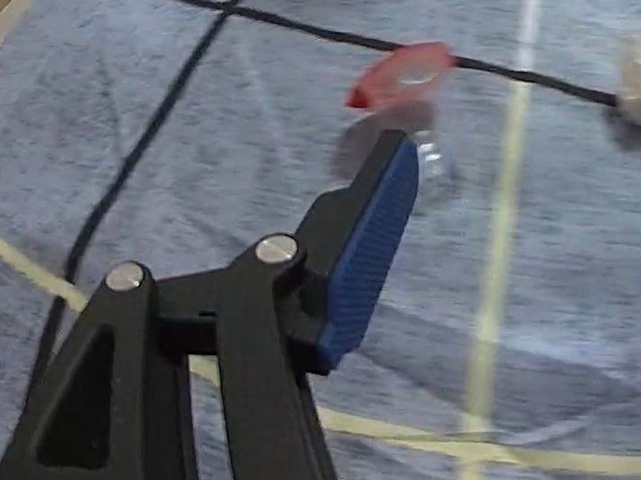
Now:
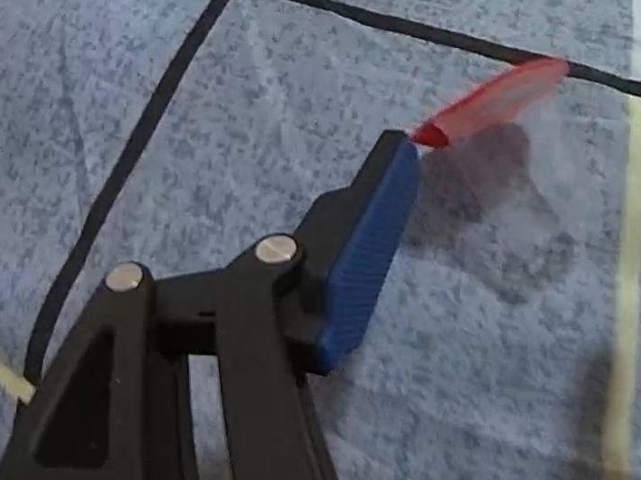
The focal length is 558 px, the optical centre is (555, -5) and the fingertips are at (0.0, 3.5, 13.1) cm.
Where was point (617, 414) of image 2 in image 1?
[490, 301]
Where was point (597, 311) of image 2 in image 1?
[478, 226]
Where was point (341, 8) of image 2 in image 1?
[305, 28]
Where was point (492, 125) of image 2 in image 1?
[408, 101]
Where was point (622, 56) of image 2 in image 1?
[510, 54]
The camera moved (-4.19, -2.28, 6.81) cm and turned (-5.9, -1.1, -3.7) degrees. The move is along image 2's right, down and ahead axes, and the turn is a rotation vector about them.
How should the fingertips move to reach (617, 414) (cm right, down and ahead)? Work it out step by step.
Match in image 1: (490, 301)
Lens distortion: too large to triangulate
Depth by eye ~ 11.3 cm
Right of the camera ~ 1.6 cm
Down from the camera ~ 10.8 cm
From the fingertips = (right, down, depth) - fingertips = (1.6, 10.8, 11.3) - (0.0, 3.5, 13.1) = (1.6, 7.3, -1.8) cm
Is that point where the fingertips would close? no
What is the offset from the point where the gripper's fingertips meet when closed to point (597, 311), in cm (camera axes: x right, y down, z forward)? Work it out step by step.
Match in image 1: (478, 226)
Lens distortion: too large to triangulate
Depth by eye ~ 13.4 cm
Right of the camera ~ 1.1 cm
Down from the camera ~ 8.6 cm
From the fingertips = (right, down, depth) - fingertips = (1.1, 8.6, 13.4) - (0.0, 3.5, 13.1) = (1.1, 5.1, 0.3) cm
Is that point where the fingertips would close? no
